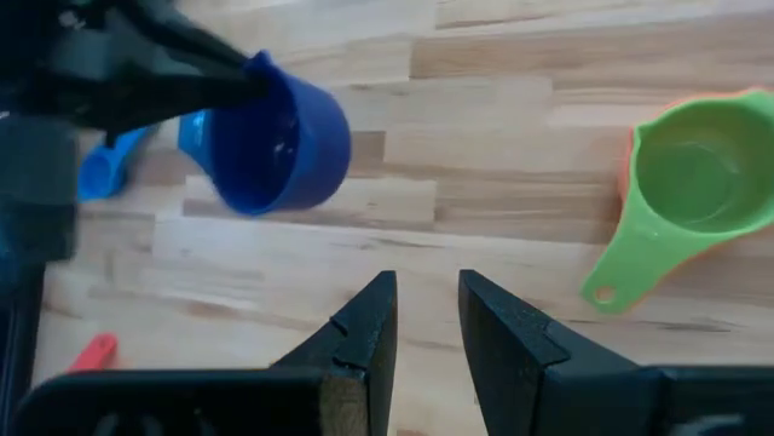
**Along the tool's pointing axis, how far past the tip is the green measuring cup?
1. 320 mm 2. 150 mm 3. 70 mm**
2

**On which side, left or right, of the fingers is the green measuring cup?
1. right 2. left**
1

